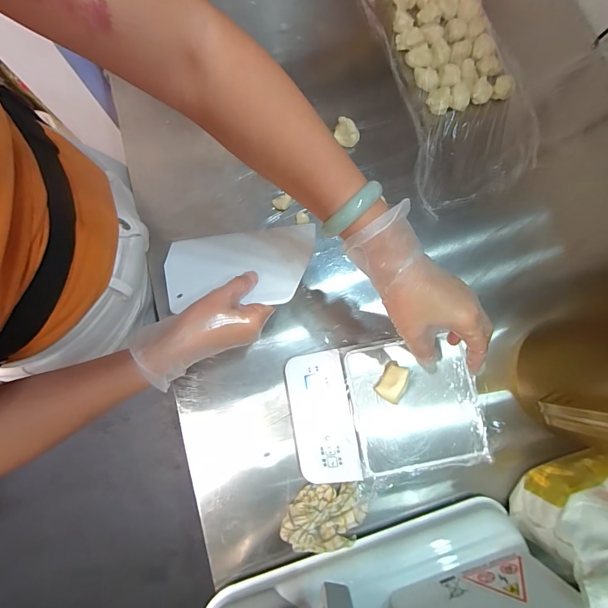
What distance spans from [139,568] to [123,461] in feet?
1.220

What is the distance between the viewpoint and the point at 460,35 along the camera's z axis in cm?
55.0

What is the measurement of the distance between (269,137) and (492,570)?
47.3cm

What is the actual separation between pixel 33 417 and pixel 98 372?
58 mm

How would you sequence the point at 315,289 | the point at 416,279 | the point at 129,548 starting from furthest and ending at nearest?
the point at 129,548, the point at 315,289, the point at 416,279

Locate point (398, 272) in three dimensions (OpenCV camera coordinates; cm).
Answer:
(7.5, -2.5, 27.4)

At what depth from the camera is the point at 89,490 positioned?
1.295 metres

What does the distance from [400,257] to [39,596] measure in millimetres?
1778

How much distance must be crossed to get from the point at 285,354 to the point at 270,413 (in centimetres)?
8.2

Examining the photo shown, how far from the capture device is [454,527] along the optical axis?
1.365 ft

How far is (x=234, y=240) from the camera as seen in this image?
1.447 feet

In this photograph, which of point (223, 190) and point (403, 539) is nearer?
point (403, 539)

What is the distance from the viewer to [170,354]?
1.054 ft

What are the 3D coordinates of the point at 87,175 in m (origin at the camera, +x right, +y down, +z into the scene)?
(-0.230, -0.136, 0.364)

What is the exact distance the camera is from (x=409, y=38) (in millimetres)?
555

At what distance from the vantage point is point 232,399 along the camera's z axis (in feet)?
1.498

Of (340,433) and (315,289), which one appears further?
(315,289)

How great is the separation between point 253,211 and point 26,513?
61.61 inches

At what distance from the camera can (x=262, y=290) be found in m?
0.375

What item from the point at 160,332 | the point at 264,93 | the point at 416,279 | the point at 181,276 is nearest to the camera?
the point at 264,93

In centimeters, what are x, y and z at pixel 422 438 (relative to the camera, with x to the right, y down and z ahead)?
(14.2, 16.2, 41.3)

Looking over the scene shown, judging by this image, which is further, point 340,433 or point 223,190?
point 223,190

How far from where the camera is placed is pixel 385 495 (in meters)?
0.459
